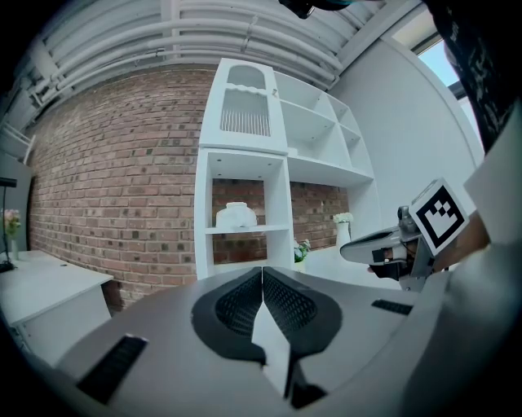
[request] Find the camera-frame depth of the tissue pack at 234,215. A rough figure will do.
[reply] 0.33 m.
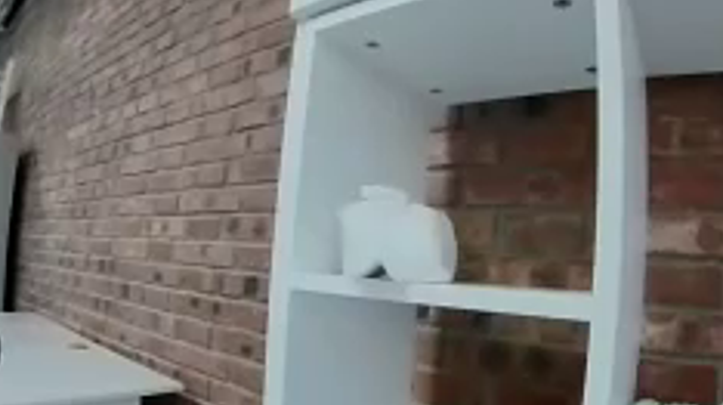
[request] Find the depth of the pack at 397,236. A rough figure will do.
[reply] 0.33 m.
